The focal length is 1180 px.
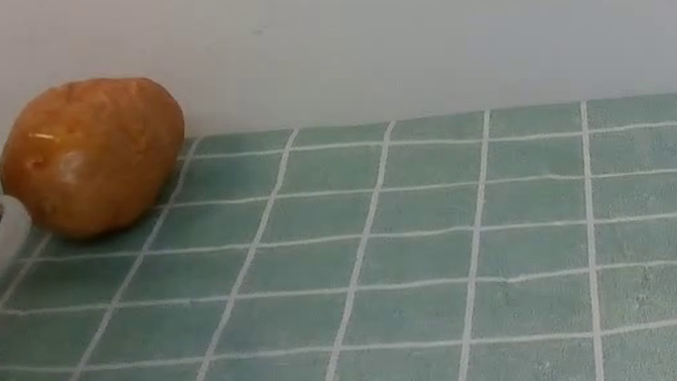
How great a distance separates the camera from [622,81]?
0.583 m

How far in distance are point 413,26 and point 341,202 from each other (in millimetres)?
102

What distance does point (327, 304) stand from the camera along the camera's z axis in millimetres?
472

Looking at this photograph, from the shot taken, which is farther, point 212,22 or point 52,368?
point 212,22

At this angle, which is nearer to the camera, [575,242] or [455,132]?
[575,242]

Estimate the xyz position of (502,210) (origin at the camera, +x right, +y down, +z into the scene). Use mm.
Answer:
(71, 9, 511)

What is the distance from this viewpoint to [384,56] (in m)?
0.596

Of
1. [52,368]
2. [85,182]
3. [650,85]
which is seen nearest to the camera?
[52,368]

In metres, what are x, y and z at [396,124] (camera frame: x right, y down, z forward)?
(0.029, -0.034, 0.605)

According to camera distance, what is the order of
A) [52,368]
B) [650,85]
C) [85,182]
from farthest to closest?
[650,85] → [85,182] → [52,368]

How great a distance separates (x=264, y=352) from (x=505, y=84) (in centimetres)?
21.4

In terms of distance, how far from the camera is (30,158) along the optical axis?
51.7cm

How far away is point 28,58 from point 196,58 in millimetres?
84

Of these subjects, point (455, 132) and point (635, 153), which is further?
point (455, 132)

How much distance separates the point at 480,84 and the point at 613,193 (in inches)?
4.61

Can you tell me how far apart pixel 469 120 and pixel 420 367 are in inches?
7.92

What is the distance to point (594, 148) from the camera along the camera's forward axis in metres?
0.545

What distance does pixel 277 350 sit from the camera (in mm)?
451

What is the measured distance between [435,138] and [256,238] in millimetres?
108

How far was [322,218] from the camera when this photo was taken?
533 millimetres

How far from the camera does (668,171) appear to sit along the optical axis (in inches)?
20.16

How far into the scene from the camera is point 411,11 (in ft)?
1.904

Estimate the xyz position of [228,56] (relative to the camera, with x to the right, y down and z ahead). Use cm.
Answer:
(-5.4, -6.6, 61.0)
